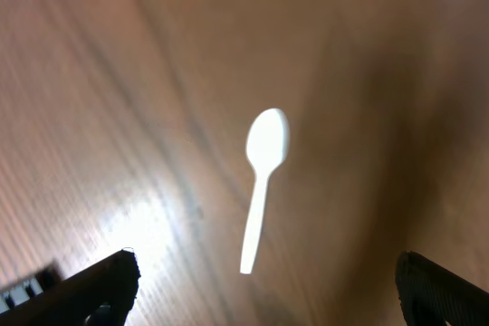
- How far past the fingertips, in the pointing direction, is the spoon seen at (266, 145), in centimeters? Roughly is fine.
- Around 20 cm.
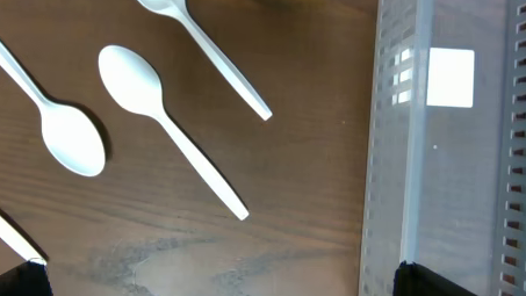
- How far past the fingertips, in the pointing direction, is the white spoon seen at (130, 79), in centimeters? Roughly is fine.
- Around 21 cm.
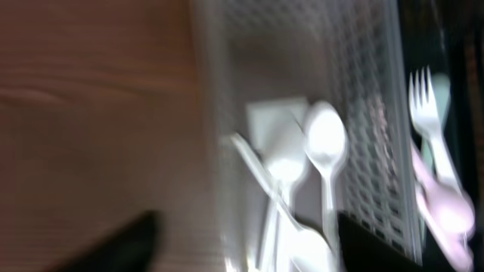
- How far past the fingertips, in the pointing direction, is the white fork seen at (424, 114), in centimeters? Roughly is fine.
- Around 16 cm.
